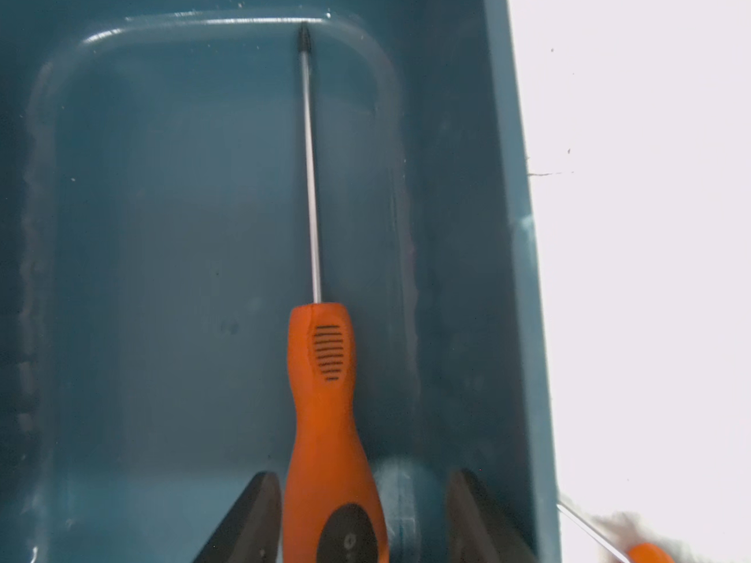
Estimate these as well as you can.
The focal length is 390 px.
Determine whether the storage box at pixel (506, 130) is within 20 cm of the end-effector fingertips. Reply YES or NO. YES
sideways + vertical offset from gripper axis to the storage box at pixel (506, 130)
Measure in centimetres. Right 3.7 cm / up 7.3 cm
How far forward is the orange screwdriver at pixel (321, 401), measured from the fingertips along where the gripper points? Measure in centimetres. 1.7 cm
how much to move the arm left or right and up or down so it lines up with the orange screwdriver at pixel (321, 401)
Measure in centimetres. Left 0.5 cm / up 0.5 cm
